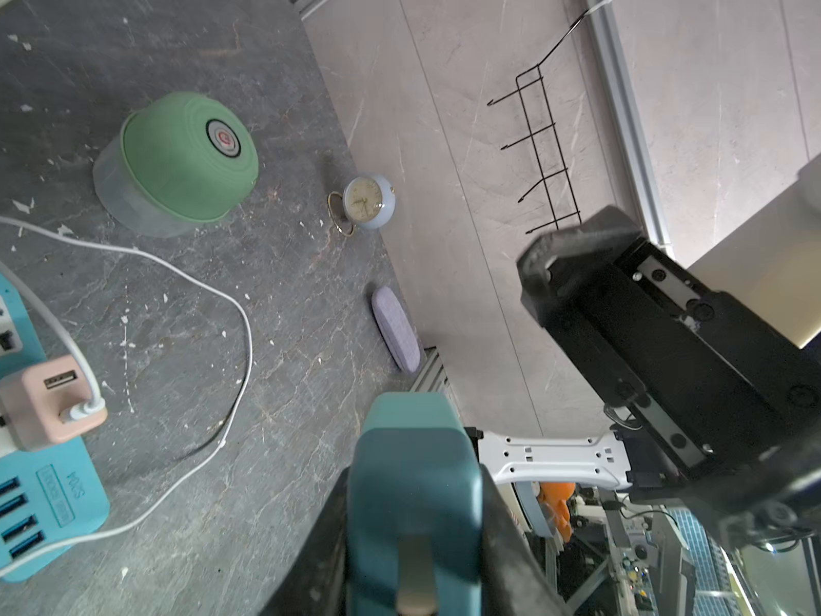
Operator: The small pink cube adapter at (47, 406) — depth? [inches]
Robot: I'd say 6.8 inches.
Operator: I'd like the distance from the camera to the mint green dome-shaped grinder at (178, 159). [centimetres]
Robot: 24.5 centimetres.
